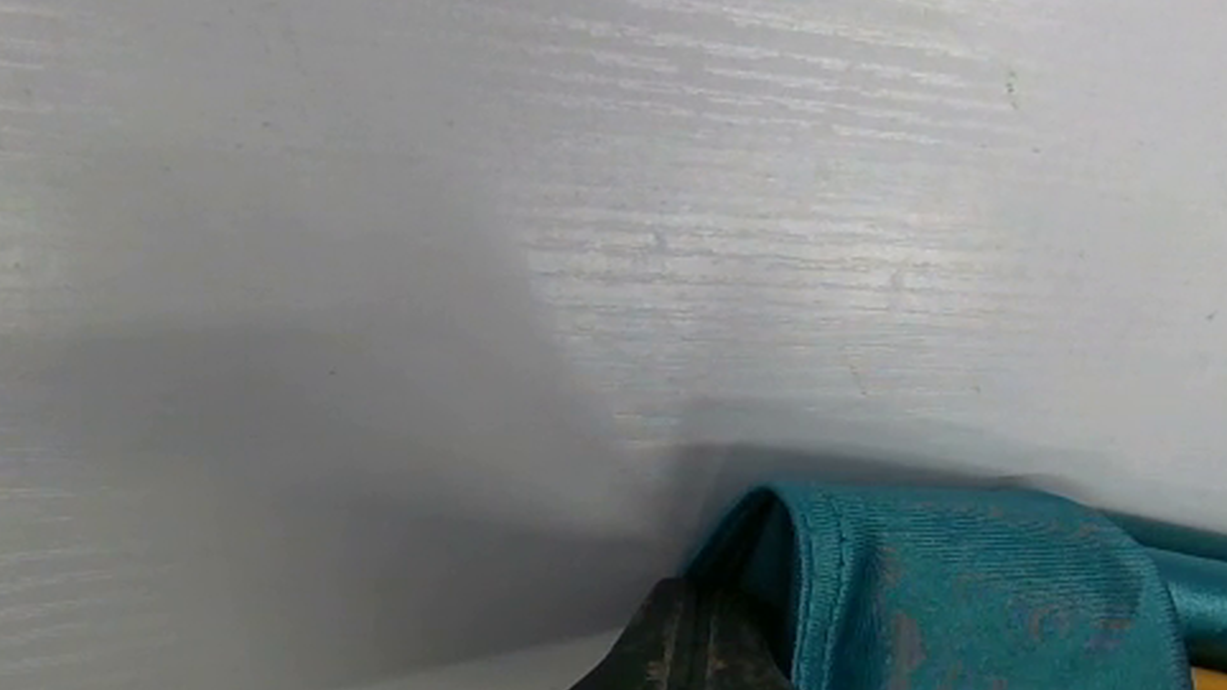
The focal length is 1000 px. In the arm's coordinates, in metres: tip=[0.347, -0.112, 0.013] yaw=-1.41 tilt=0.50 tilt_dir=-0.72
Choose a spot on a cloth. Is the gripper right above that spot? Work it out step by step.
Cloth: pixel (978, 635)
Going straight down, the gripper lands at: (696, 591)
Gap right in the image ~ 0.038 m
Gap up in the image ~ -0.006 m
Image right, in the arm's axes = (cos(yaw), sin(yaw)) = (cos(-1.41), sin(-1.41)) = (0.160, -0.987)
Image up, in the arm's axes = (-sin(yaw), cos(yaw)) = (0.987, 0.160)
Move = gap right * image right + gap up * image up = 0.038 * (0.160, -0.987) + (-0.006) * (0.987, 0.160) = (0.000, -0.038) m
Target = tip + move = (0.347, -0.112) + (0.000, -0.038) = (0.347, -0.150) m
Distance to move = sqrt(0.000**2 + (-0.038)**2) = 0.038 m
Lined up (within 0.02 m)? 0.038 >= 0.02, so no
